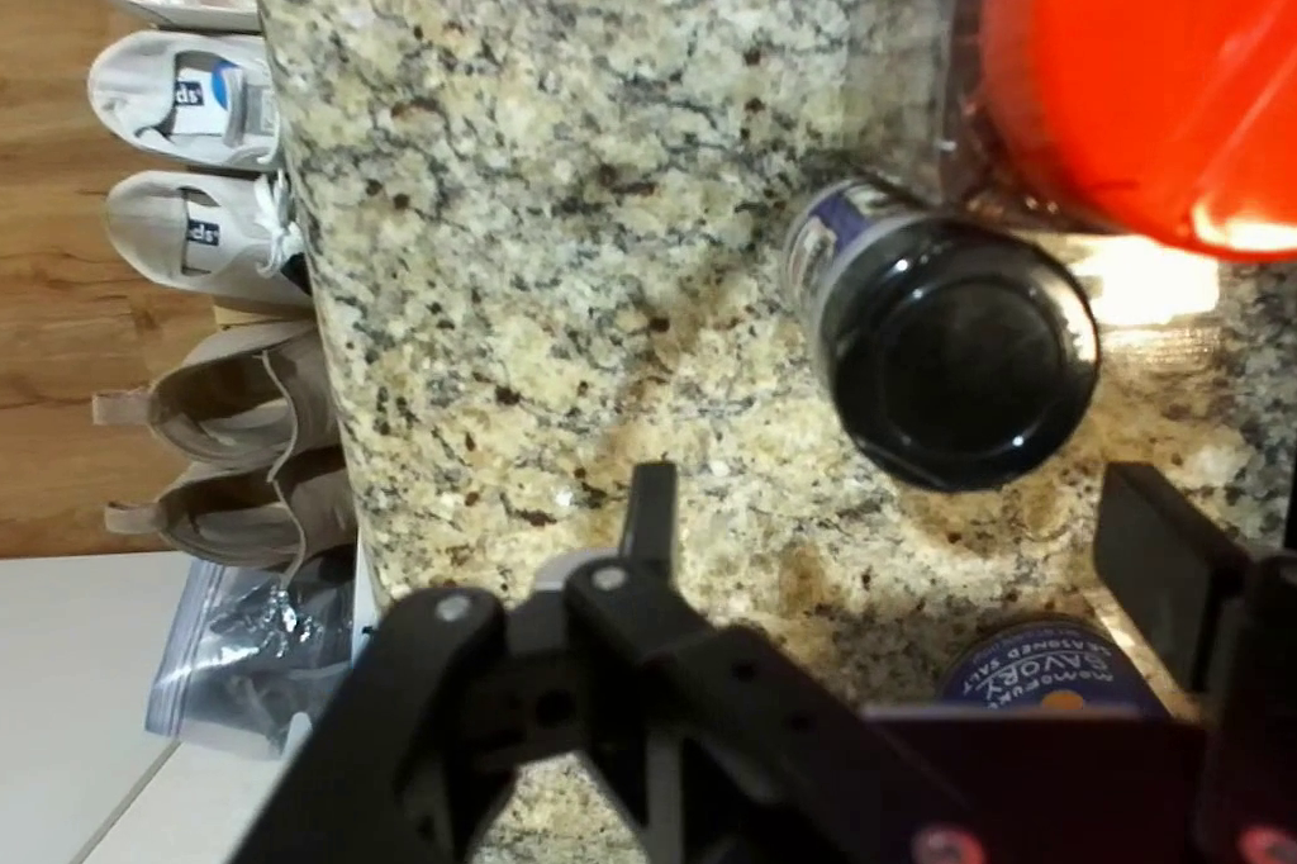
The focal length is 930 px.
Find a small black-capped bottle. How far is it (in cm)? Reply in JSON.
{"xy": [951, 347], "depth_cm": 14.6}
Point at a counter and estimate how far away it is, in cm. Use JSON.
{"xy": [516, 276], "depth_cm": 25.4}
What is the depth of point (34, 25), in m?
0.99
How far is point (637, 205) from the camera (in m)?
0.25
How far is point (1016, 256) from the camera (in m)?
0.14
